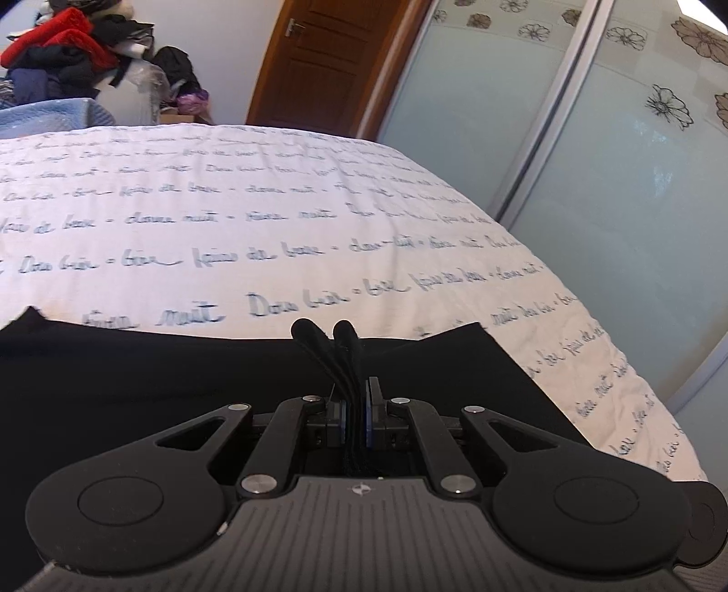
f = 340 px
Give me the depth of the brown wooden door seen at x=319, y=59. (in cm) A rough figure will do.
~192 cm
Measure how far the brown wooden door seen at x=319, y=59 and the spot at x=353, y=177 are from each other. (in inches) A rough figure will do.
~83 in
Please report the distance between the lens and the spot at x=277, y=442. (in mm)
~76 mm
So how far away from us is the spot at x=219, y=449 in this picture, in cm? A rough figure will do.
~7 cm
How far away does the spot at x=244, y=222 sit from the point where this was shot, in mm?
~322 mm
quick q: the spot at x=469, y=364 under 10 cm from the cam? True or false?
false
